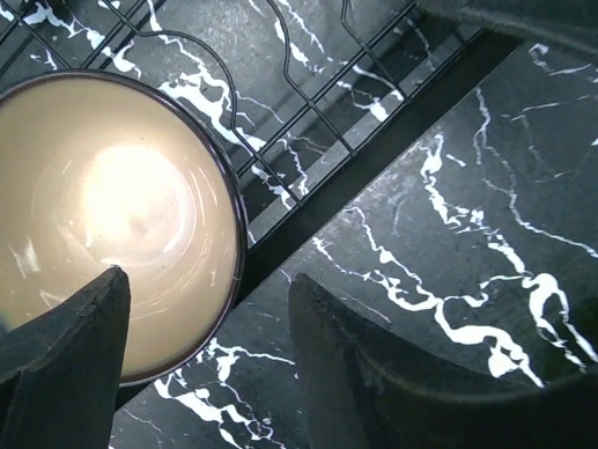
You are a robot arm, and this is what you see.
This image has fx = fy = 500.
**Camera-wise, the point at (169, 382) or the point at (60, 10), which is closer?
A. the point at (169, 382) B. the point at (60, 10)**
B.

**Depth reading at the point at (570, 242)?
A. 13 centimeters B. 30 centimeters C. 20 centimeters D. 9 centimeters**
B.

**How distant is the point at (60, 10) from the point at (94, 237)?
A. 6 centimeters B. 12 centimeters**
B.

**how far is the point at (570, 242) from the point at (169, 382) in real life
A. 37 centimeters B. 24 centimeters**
B.

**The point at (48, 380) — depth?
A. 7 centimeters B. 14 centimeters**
A.

